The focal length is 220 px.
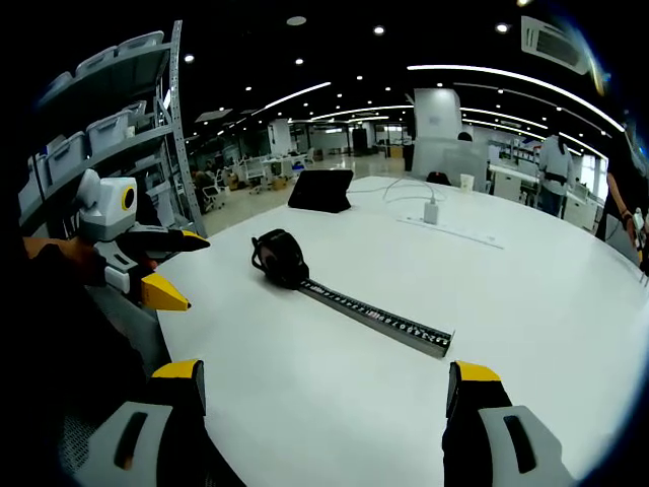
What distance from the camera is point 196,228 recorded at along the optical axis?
956 mm

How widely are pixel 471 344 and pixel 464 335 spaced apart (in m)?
0.016

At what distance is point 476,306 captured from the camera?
0.250 meters

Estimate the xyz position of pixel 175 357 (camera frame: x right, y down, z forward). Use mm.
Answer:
(-213, 140, 224)

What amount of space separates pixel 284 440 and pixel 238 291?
0.262m

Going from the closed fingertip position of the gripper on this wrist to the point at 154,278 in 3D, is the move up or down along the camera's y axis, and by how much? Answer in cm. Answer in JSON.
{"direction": "up", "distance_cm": 4.6}

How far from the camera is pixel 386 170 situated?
4.338 meters

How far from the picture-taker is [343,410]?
6.52 inches

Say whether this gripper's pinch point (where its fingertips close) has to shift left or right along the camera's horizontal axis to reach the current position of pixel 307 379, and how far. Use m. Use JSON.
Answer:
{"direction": "left", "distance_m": 0.024}

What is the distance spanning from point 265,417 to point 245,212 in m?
3.451

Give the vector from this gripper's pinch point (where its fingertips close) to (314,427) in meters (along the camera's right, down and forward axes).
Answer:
(-0.015, 0.092, 0.026)

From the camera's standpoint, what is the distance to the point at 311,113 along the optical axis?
4.750 metres

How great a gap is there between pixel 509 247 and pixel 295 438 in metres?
0.551

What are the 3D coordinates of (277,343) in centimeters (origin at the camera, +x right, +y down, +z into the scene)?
(-6.1, 10.5, 24.6)

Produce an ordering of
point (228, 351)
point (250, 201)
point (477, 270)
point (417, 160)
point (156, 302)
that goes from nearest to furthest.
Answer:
point (156, 302) → point (228, 351) → point (477, 270) → point (417, 160) → point (250, 201)

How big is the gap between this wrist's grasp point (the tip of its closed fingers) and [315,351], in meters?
0.117

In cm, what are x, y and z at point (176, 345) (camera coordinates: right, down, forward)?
(-22.4, 13.0, 24.4)

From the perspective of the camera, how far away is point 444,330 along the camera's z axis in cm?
22.9

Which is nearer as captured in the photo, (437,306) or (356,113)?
(437,306)

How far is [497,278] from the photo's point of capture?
29.2 cm

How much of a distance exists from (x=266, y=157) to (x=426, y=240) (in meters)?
5.457

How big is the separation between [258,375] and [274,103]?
5.992 metres

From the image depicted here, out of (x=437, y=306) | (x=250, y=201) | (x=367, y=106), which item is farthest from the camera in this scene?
(x=367, y=106)

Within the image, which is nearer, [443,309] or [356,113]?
[443,309]

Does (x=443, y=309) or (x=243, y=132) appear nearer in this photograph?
(x=443, y=309)

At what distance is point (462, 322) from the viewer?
0.765 feet

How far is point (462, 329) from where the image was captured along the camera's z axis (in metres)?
0.224
